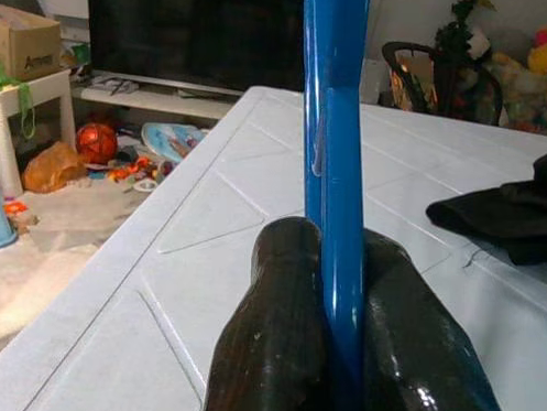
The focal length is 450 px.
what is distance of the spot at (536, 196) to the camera Its depth is about 38.4 cm.
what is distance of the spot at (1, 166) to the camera 169.8 cm, roughly.
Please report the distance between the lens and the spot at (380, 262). 7.3 cm or so.
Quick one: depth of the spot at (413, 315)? I'd estimate 6.2 cm.
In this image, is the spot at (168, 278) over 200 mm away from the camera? yes
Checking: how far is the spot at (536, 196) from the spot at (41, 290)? roughly 131.3 cm
